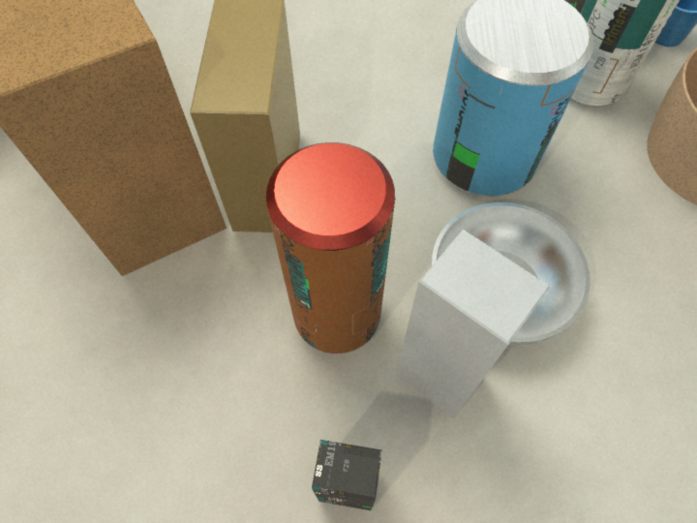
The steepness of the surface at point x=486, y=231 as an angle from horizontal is 43°.
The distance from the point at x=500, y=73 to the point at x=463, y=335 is 147mm.
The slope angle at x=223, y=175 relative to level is 90°.
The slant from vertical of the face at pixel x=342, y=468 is 90°.
